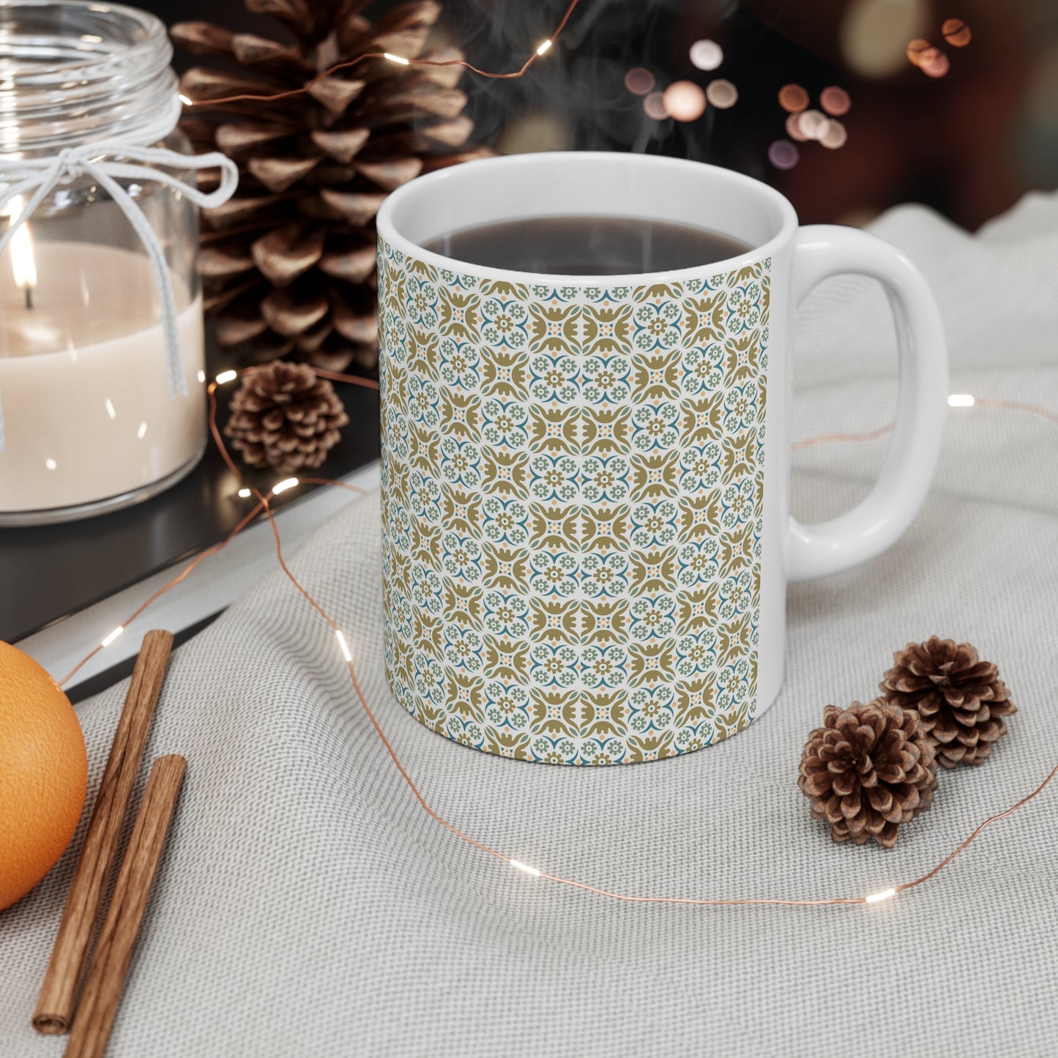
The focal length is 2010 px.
Q1. please estimate depth for the cinnamon stick at column 102, row 839
(in centimetres) Digits only.
A1. 36.8

Q2. How far is the dark coffee in mug at column 585, row 247 from me, looking through this camera? (in centimetres) Digits only.
A2. 40.7

Q3. Report the depth value at the white ceramic mug at column 611, row 461. (in centimetres) Digits only.
A3. 36.5

Q4. How much distance lies between the small pine cone at column 867, row 772 and the cinnamon stick at column 102, row 839, point to point? (in centimetres) Digits only.
A4. 14.2

Q5. does the camera sit more than 21 centimetres from the small pine cone at column 867, row 772
(yes/no)
A5. Yes.

